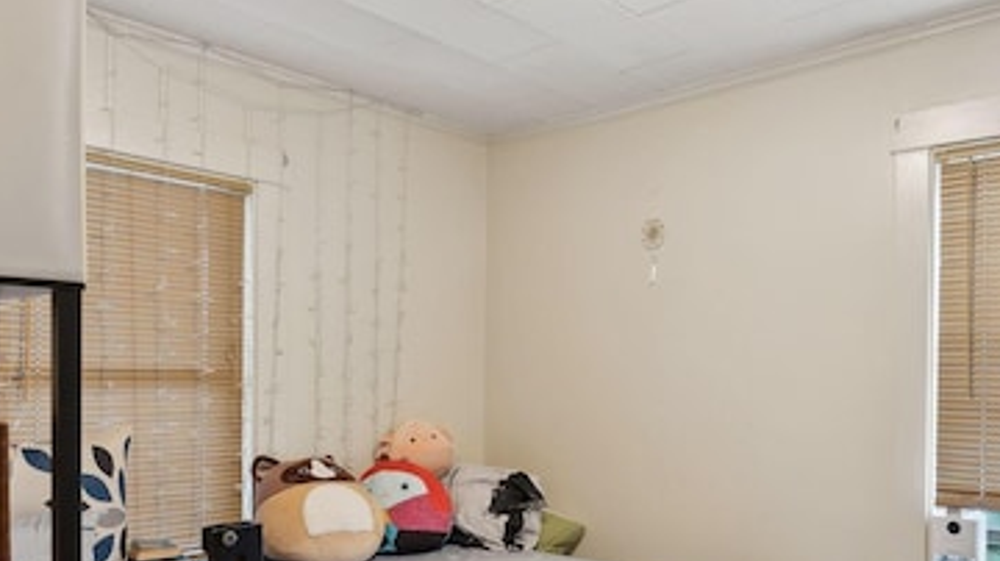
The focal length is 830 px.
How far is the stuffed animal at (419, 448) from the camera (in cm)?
337.9
